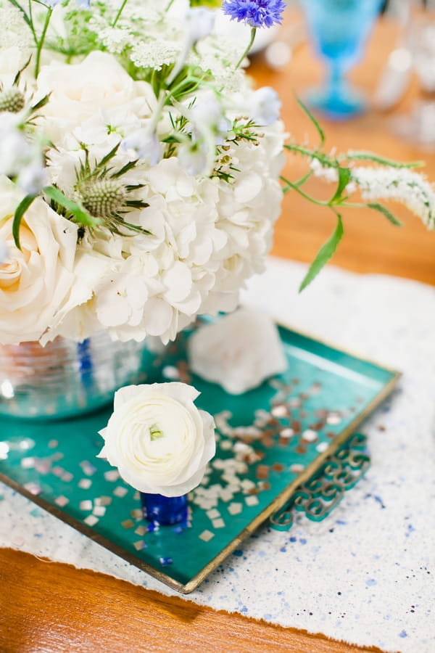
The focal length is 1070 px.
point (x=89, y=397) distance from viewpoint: 63.5 cm
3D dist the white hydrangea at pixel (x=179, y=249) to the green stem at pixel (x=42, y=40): 12.2 cm
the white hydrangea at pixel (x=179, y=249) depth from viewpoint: 53.2 cm
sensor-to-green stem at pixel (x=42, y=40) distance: 52.4 cm
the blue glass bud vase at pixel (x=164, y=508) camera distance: 58.3 cm
